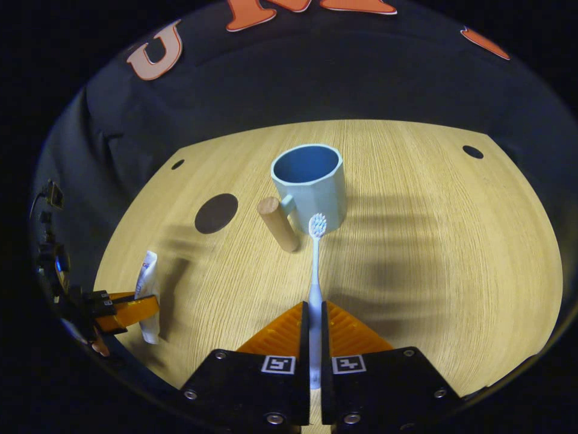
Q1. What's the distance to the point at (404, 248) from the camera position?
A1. ~203mm

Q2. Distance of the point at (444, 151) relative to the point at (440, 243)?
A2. ~262mm

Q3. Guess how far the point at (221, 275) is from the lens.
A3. ~250mm

